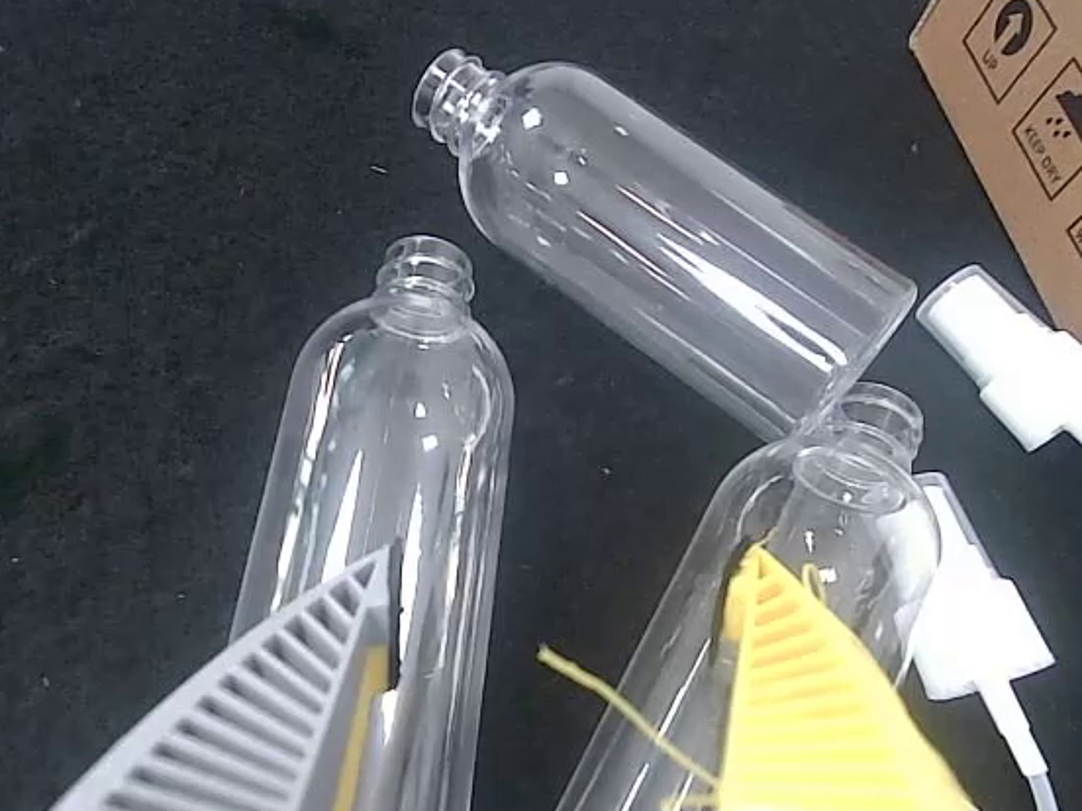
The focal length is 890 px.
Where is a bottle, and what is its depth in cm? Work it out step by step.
Location: (394, 426)
Endpoints: (256, 533), (494, 559)
Size in the image = sqrt((494 - 256)^2 + (559 - 533)^2) = 239 px
Real size: about 4.7 cm
Depth = focal length * real size / size in the image = 890 * 4.7 / 239 = 17.5 cm
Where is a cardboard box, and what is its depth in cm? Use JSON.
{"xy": [1035, 73], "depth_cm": 22.1}
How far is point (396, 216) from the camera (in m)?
0.220
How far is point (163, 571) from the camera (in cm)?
17.7
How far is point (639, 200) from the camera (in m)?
0.183
